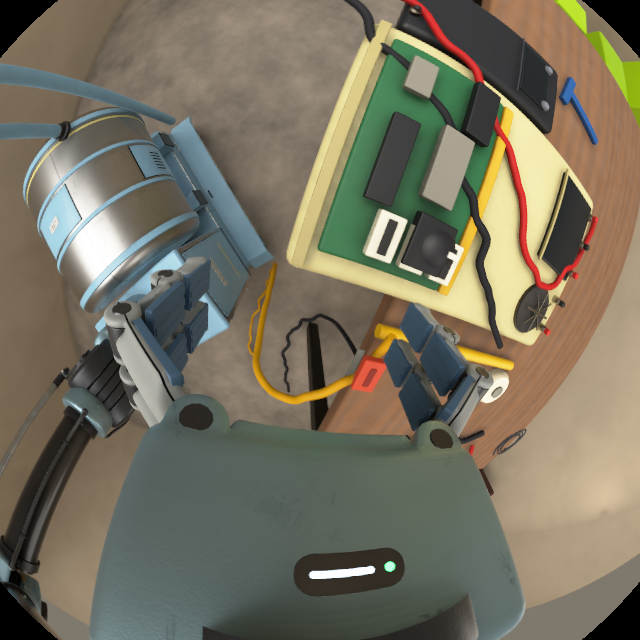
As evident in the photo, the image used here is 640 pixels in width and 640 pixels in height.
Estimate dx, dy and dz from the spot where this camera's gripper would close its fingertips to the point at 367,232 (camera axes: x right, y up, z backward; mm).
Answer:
(58, 90, -101)

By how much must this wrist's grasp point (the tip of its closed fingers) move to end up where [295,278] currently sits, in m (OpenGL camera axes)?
(-0.106, 0.190, -0.993)

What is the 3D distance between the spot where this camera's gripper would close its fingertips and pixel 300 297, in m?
1.050

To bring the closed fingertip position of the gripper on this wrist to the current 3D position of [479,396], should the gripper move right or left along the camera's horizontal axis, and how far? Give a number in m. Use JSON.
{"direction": "right", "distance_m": 0.078}

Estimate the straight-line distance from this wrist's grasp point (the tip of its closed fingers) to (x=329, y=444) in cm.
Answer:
10.2

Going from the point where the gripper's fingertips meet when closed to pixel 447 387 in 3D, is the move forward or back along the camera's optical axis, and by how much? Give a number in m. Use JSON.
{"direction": "back", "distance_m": 0.048}

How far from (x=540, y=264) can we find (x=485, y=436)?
1.929 feet

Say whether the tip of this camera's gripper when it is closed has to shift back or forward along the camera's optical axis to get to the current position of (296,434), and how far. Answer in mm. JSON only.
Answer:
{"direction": "back", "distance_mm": 95}

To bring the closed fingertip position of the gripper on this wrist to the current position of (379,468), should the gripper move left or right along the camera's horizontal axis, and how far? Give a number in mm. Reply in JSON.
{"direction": "right", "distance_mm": 21}

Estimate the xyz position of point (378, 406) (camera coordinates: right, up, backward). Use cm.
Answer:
(11.7, -17.3, -46.9)

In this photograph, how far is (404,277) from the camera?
0.910ft

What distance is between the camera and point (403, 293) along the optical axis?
0.298 metres

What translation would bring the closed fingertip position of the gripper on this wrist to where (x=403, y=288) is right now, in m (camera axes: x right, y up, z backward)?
(0.111, 0.036, -0.145)

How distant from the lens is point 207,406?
5.0 cm

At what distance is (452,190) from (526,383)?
1.990 ft

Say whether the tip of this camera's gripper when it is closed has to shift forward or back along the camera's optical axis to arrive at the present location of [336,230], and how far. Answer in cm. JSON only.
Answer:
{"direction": "forward", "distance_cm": 9.8}

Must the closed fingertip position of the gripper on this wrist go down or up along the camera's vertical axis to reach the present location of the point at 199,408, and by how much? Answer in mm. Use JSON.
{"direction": "down", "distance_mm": 23}

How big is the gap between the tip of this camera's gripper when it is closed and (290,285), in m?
1.029

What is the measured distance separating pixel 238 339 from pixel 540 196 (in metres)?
1.326

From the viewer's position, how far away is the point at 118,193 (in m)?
0.362
